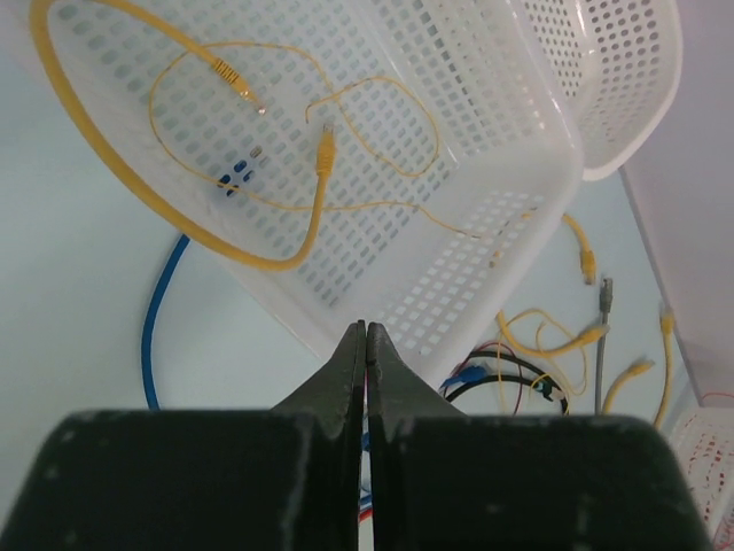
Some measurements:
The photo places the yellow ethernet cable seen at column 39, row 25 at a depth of 7.0 inches.
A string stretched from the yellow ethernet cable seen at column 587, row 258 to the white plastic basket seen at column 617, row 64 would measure 8.5 inches.
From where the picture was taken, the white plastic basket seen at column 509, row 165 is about 15.0 inches away.
